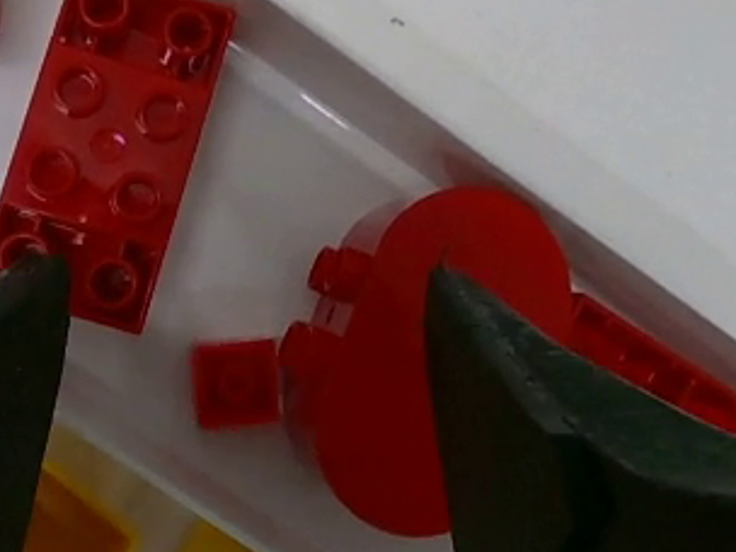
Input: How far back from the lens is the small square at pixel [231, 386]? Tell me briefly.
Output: Approximately 18.6 cm.
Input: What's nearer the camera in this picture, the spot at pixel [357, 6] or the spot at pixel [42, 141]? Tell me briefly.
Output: The spot at pixel [42, 141] is closer to the camera.
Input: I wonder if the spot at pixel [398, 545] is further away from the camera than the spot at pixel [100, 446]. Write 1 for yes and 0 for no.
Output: 1
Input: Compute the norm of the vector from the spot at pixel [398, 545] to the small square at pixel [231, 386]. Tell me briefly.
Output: It comes to 5.0 cm.
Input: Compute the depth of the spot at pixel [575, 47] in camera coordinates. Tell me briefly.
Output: Approximately 21.5 cm.
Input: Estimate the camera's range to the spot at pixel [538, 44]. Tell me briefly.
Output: Close to 21.3 cm.
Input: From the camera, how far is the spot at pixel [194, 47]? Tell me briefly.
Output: Looks like 17.3 cm.
